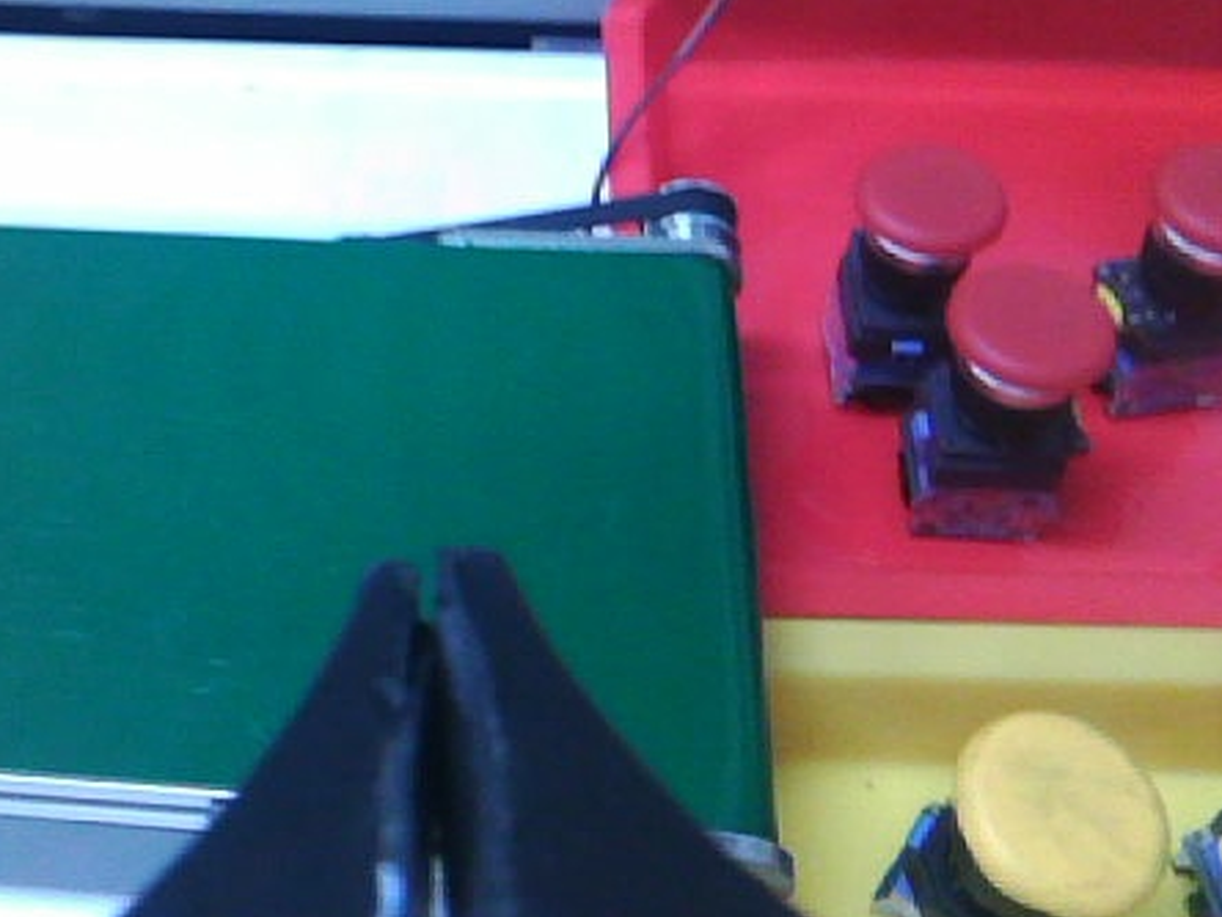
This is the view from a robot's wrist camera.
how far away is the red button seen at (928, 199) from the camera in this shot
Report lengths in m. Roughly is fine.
0.35 m or so.
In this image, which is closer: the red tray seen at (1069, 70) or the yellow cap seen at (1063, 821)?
It looks like the yellow cap is nearer.
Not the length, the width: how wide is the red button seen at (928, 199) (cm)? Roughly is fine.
Approximately 4 cm.
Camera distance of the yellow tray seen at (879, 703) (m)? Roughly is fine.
Estimated at 0.32 m.
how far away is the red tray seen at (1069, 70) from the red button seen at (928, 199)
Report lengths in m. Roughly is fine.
My estimate is 0.18 m.
